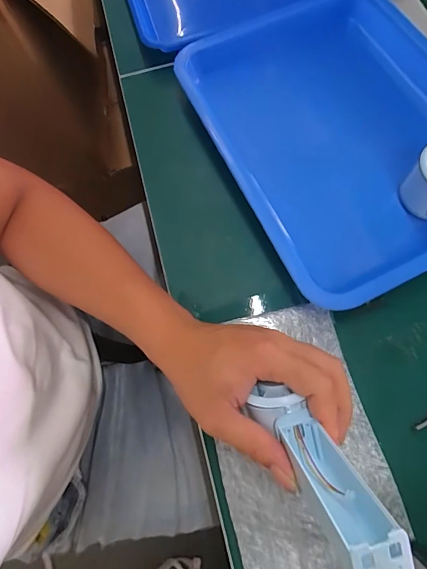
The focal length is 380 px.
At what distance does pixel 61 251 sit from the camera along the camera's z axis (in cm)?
33.9

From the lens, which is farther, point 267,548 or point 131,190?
point 131,190

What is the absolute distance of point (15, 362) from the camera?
0.32 meters

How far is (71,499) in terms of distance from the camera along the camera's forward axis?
439mm

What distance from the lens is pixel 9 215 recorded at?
35.1 cm

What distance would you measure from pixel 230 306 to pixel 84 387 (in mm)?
157

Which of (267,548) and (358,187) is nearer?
(267,548)

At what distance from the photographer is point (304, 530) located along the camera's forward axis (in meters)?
0.30

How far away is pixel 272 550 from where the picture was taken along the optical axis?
29.9cm

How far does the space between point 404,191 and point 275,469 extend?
0.887 ft

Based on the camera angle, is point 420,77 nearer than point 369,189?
Yes

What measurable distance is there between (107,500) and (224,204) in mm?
362

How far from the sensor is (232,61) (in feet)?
1.42

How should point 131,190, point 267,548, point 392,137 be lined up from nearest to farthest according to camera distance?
1. point 267,548
2. point 392,137
3. point 131,190

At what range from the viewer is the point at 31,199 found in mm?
349

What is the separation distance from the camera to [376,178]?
490 mm

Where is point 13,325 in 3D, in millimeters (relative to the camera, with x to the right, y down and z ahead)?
(-172, 32, 334)

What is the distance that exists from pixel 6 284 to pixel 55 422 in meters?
0.13

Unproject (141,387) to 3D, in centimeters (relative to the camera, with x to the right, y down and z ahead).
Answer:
(-9.0, 12.4, 49.4)

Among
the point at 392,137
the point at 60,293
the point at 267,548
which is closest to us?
the point at 267,548

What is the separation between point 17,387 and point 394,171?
478 mm

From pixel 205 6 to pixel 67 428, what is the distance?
2.496ft

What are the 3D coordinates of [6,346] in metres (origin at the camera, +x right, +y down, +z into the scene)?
(-0.166, 0.047, 0.315)
